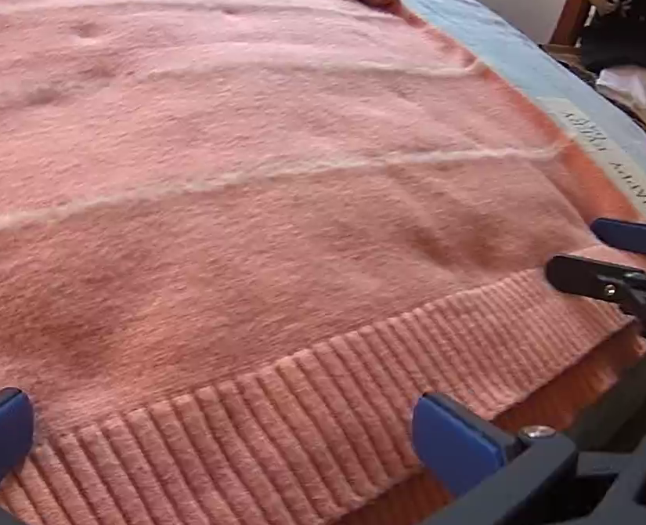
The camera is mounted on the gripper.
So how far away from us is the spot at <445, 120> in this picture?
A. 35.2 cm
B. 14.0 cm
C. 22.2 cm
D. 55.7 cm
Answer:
A. 35.2 cm
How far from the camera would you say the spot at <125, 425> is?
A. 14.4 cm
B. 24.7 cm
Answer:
A. 14.4 cm
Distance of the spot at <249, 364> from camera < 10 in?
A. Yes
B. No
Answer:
A. Yes
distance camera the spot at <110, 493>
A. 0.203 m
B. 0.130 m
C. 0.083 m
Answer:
B. 0.130 m
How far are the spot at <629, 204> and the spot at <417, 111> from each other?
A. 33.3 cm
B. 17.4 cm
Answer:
B. 17.4 cm
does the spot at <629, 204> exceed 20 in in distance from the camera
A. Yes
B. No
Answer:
B. No
